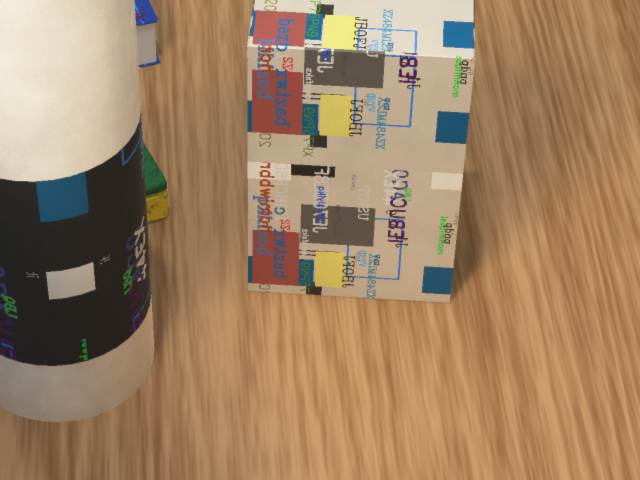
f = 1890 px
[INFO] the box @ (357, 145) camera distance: 882 millimeters.
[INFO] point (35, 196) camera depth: 789 millimeters.
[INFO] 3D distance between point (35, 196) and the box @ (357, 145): 167 millimeters.
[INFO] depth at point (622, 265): 976 millimeters.
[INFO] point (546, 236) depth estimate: 990 millimeters.
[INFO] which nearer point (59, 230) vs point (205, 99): Point (59, 230).
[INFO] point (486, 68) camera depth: 1087 millimeters.
